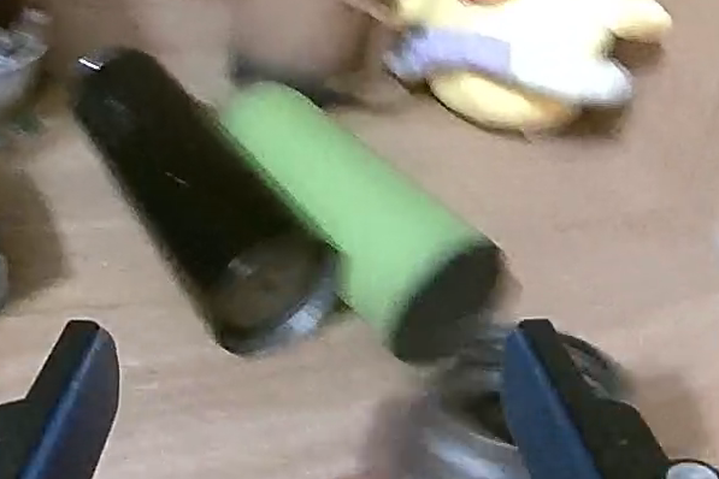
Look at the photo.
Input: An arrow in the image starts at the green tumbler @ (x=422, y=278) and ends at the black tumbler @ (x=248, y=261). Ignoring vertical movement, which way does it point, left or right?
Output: left
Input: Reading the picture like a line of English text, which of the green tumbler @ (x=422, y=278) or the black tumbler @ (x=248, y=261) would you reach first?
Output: the black tumbler
